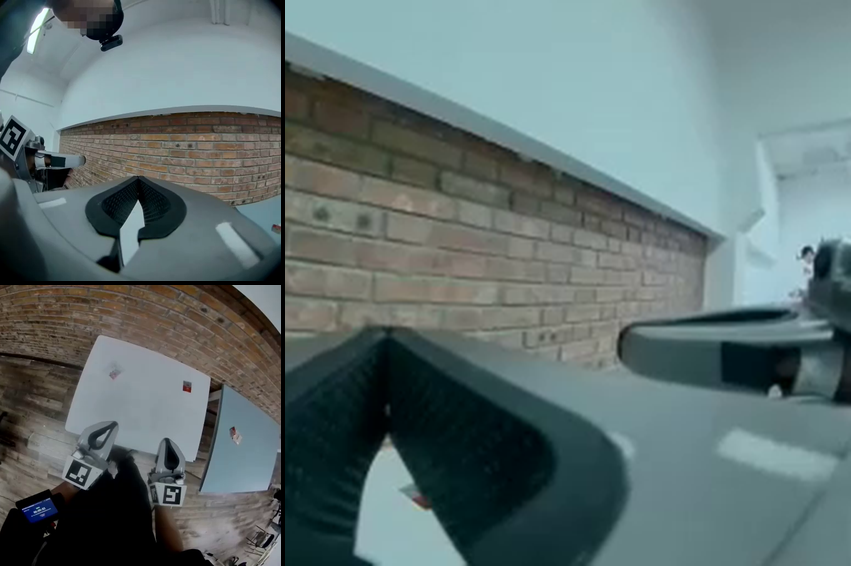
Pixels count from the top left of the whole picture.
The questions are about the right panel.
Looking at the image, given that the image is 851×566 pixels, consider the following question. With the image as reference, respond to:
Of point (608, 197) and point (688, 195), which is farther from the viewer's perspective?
point (688, 195)

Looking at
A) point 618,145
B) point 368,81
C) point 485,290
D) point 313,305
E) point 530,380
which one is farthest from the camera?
point 618,145

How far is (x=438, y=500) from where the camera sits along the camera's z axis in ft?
0.333

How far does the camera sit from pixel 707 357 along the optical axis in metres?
0.186

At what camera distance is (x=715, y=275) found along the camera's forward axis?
2.768 m

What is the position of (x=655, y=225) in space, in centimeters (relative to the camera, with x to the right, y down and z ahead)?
(39.4, -24.2, 180.4)

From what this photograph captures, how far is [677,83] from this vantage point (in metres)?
1.674

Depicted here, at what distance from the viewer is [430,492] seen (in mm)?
104

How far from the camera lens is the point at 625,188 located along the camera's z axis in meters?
1.206

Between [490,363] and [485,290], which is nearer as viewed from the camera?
[490,363]

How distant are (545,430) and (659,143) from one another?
4.886ft

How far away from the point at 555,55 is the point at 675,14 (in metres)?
1.433

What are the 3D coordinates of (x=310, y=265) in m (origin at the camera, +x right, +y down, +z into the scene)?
(-0.394, -0.005, 0.507)

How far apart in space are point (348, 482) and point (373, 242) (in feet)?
1.938

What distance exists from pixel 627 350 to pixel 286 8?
0.505m

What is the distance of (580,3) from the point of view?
894 mm

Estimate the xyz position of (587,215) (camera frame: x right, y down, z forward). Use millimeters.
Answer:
(68, -209, 1250)

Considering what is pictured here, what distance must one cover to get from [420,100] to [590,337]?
0.991 meters

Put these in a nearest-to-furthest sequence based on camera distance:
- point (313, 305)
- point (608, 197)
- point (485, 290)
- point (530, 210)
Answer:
point (313, 305) < point (485, 290) < point (530, 210) < point (608, 197)

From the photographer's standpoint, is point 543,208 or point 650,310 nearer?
point 543,208

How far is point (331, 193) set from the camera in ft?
1.673

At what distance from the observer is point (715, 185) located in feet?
7.566

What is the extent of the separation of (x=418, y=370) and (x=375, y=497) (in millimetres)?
622
